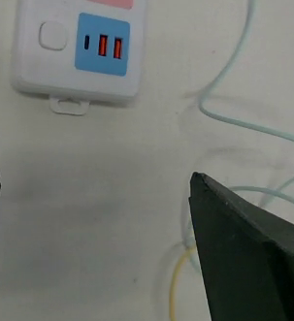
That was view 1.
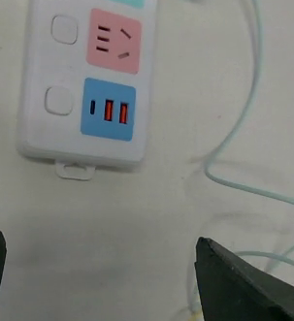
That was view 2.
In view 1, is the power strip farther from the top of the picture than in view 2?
no

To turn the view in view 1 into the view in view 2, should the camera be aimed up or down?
up

